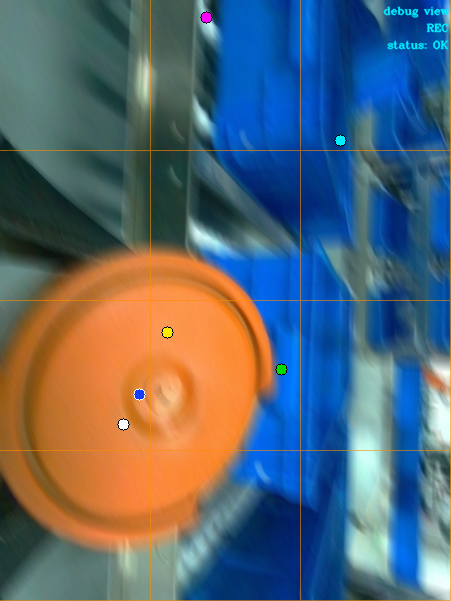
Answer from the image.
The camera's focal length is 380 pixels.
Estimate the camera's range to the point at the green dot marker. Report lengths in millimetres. The point at the green dot marker appears at a camera distance of 458 mm.
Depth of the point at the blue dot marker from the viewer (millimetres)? The estimated depth of the point at the blue dot marker from the camera is 64 mm.
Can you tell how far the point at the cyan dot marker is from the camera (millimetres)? The range from the camera to the point at the cyan dot marker is 875 mm.
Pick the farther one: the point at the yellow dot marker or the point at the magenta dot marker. Of the point at the yellow dot marker and the point at the magenta dot marker, the more remote from the camera is the point at the magenta dot marker.
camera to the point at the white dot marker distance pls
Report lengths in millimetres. From the lens, the point at the white dot marker is about 64 mm away.
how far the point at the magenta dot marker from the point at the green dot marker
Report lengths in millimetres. A string stretched from the point at the magenta dot marker to the point at the green dot marker would measure 502 mm.
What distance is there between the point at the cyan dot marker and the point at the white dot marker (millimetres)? Straight-line distance, the point at the cyan dot marker to the point at the white dot marker: 959 mm.
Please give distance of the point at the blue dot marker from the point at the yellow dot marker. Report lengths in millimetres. The point at the yellow dot marker lies at a distance from the point at the blue dot marker of about 11 mm.
